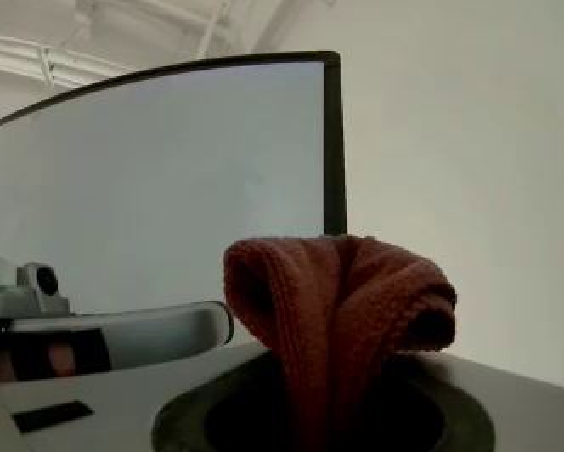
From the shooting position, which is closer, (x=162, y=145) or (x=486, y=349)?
(x=162, y=145)

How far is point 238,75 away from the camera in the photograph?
30.5 cm

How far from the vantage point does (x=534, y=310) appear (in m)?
0.297

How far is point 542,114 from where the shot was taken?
0.301m

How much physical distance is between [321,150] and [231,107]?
0.410ft

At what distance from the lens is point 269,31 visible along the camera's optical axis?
1846mm

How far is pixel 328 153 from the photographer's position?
0.825 feet

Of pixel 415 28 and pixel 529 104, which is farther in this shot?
pixel 415 28

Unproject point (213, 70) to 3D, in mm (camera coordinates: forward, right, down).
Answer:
(316, -99, -208)

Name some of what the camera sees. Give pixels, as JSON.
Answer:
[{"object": "cloth", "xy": [335, 337]}]

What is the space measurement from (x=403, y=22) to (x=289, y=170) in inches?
33.94

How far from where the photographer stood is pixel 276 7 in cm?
158.9

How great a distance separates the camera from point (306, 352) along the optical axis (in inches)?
2.90

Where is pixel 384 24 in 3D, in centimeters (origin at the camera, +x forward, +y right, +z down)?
(75.7, 36.4, -76.8)

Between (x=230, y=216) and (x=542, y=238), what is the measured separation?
19.19 inches

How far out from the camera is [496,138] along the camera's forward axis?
1.274 ft

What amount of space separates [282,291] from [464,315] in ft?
1.674
